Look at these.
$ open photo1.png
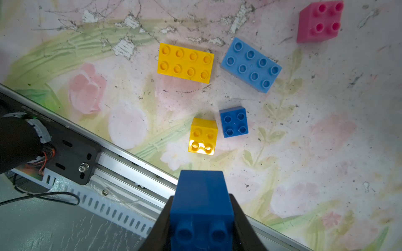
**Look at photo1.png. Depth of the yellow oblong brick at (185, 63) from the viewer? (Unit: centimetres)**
Maybe 16.4 cm.

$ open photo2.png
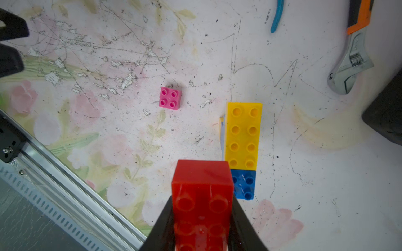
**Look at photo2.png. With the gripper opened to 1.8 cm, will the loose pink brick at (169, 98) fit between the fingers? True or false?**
False.

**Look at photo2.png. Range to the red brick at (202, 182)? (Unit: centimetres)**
7.1 cm from the camera.

